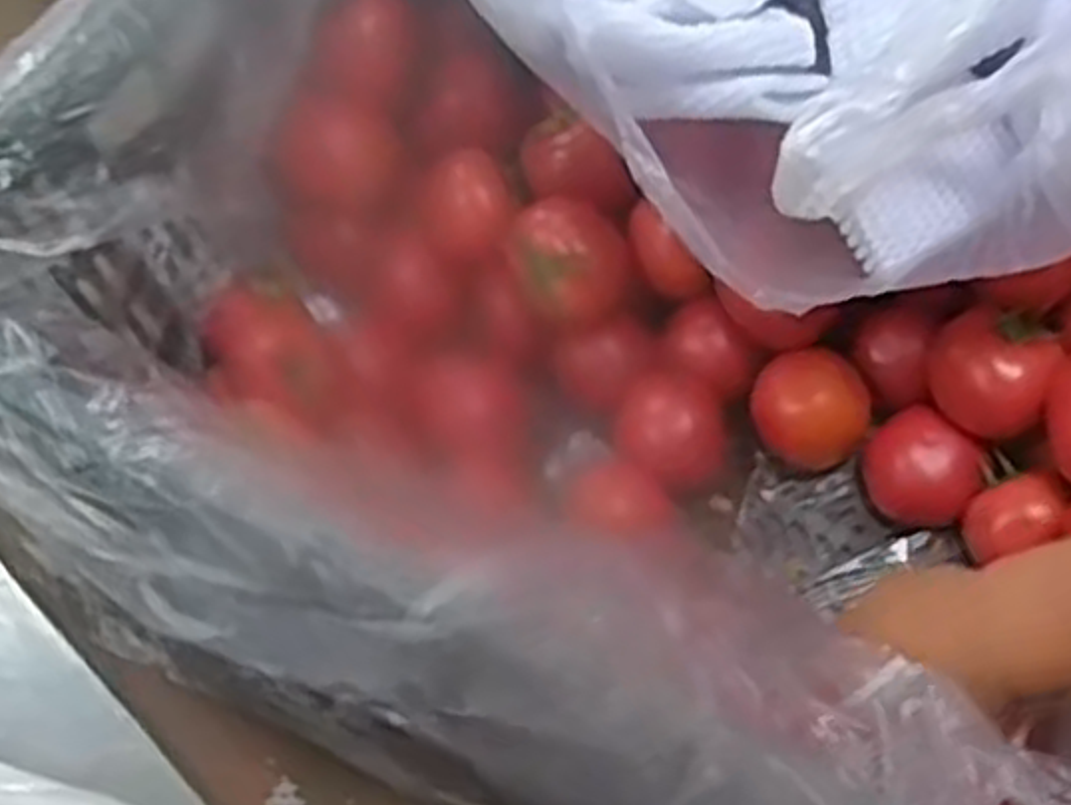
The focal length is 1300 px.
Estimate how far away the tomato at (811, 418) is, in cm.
72.3
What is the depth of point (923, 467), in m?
0.686
